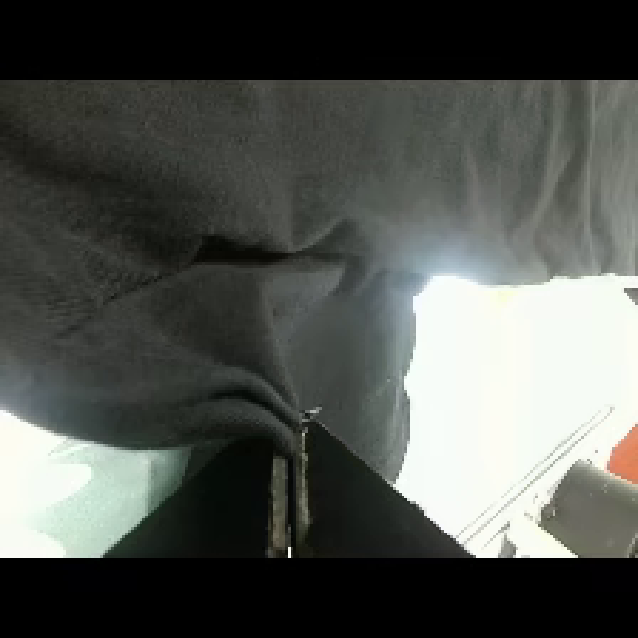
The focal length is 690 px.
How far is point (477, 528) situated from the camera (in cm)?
48.9

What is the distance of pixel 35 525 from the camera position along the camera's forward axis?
0.179 m

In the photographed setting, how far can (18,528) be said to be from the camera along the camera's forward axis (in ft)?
0.574

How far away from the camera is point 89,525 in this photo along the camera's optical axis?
0.632ft

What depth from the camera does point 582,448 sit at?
615 millimetres

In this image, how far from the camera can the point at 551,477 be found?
1.868 ft

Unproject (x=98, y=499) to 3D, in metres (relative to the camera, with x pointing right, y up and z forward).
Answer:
(-0.056, -0.048, 0.191)

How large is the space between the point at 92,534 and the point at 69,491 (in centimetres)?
1.9

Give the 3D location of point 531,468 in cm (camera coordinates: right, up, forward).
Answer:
(18.4, -10.9, 53.7)

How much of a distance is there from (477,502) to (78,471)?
13.76 inches

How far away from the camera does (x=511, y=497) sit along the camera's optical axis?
0.521 m

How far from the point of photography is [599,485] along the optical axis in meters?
0.573

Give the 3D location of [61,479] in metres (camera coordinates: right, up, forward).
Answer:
(-0.062, -0.039, 0.180)

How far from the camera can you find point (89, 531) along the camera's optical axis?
7.62 inches
